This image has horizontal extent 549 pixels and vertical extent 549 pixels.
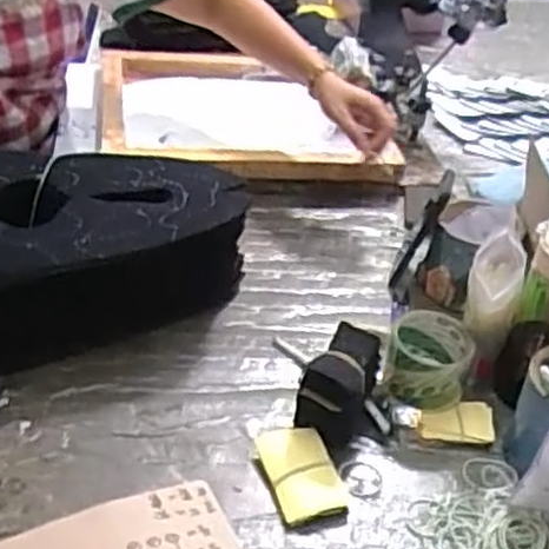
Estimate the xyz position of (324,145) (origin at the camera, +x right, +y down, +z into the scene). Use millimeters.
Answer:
(76, -197, 1250)

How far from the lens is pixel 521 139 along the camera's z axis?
130.9cm

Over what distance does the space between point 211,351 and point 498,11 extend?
670 millimetres

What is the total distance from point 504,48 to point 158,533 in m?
1.306

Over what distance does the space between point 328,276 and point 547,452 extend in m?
0.403

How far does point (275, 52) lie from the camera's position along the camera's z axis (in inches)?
43.32

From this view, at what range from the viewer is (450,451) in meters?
0.805

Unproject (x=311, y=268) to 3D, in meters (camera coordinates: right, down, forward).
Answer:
(0.046, -0.008, 1.029)

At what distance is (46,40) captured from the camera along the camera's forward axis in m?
1.031

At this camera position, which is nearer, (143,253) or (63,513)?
(63,513)

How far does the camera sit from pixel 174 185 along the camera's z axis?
35.04 inches

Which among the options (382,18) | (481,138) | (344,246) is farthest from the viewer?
(382,18)

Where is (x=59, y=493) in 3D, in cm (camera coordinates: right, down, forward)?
(-18.2, 18.5, 73.3)

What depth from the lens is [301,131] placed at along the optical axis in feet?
4.198

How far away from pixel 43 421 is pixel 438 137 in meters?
0.798

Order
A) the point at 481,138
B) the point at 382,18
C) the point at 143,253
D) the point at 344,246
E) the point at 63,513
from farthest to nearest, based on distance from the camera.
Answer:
1. the point at 382,18
2. the point at 481,138
3. the point at 344,246
4. the point at 143,253
5. the point at 63,513

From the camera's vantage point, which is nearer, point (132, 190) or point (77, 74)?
point (132, 190)

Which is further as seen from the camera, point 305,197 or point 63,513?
point 305,197

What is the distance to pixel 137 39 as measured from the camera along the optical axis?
1.404 m

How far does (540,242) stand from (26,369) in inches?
20.22

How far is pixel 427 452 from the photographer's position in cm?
80.8

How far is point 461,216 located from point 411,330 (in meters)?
0.206

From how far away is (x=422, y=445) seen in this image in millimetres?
811
